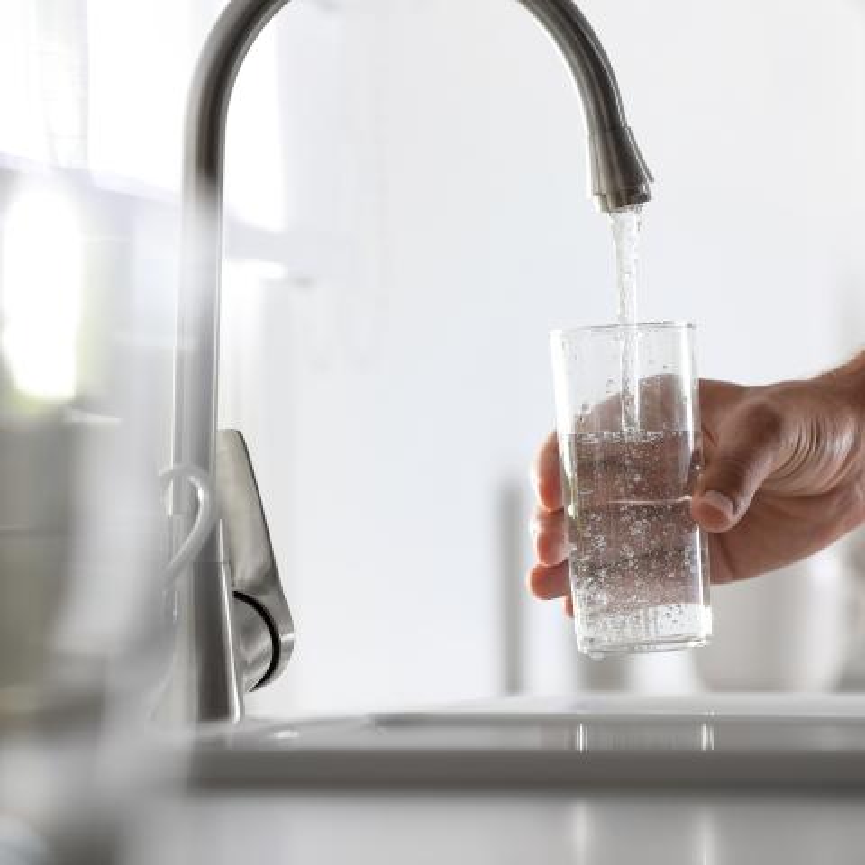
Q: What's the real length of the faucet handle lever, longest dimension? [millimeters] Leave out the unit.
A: 110
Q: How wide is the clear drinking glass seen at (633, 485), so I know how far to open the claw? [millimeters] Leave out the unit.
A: 56
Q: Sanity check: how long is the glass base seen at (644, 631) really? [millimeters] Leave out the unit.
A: 57
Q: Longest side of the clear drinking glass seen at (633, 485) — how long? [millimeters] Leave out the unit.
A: 139
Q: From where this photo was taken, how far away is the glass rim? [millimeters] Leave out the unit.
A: 1000
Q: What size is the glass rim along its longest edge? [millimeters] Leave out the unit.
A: 61
